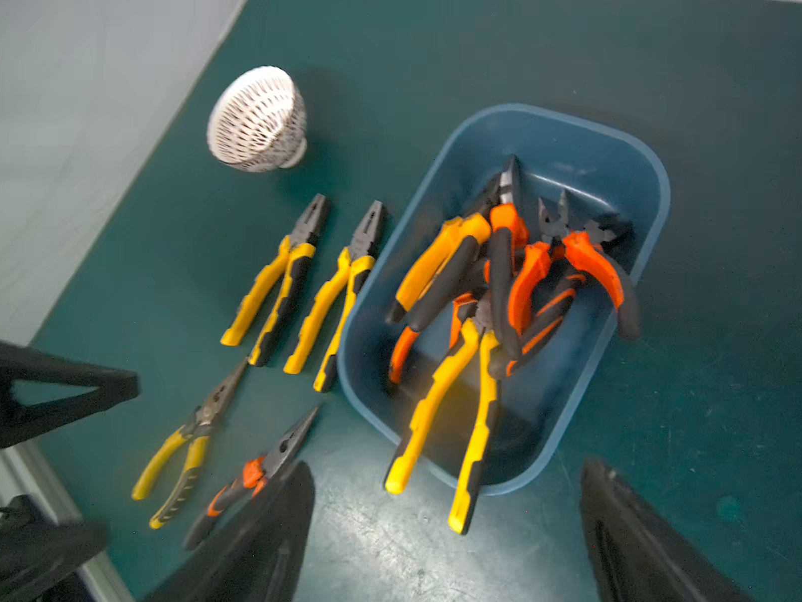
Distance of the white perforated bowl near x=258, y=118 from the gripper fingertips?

44.9cm

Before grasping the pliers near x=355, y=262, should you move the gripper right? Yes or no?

no

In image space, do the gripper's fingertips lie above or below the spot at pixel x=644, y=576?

above

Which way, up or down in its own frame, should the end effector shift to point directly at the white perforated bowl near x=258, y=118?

up

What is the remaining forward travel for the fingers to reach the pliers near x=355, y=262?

24.2cm

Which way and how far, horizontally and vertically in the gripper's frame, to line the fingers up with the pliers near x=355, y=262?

8.2cm to the left and 3.3cm down

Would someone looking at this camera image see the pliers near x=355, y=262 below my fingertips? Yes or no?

no

